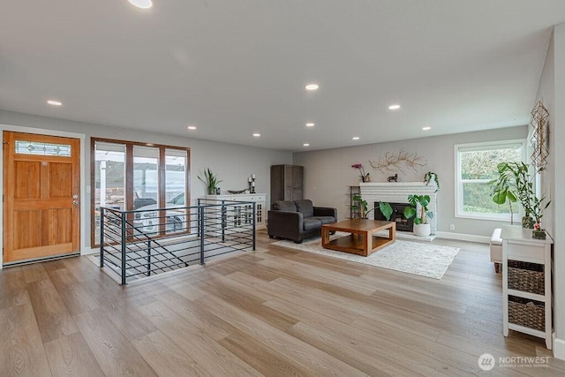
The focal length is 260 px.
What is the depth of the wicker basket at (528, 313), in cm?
212.1
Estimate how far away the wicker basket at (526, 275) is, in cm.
215.0
